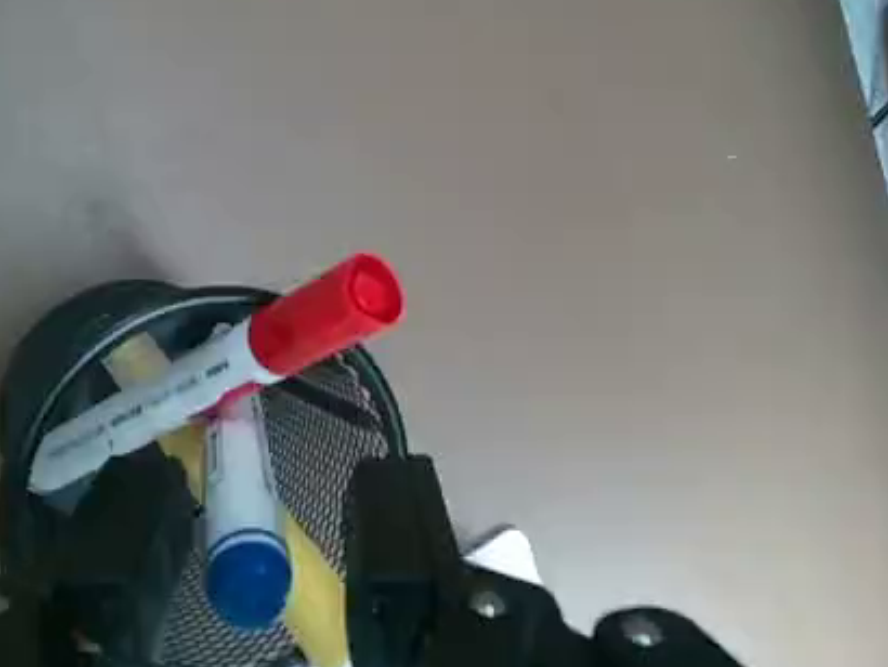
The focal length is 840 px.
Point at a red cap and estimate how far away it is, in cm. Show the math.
Position in the image: (347, 304)
Edges: (308, 283), (341, 349)
Size in pixels = √((341 − 308)² + (349 − 283)²) = 74 px
Actual size ≈ 1.4 cm
Depth = focal length × actual size ÷ size in pixels = 840 × 1.4 ÷ 74 = 15.9 cm
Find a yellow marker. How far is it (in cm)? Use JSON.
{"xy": [312, 616], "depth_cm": 17.4}
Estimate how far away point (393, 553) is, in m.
0.111
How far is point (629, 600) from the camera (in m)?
0.350
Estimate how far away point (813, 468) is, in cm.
39.8
